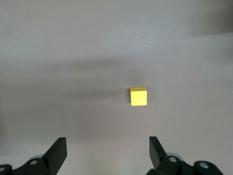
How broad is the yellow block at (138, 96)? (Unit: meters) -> 0.054 meters
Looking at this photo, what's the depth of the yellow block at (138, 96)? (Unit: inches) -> 17.7 inches
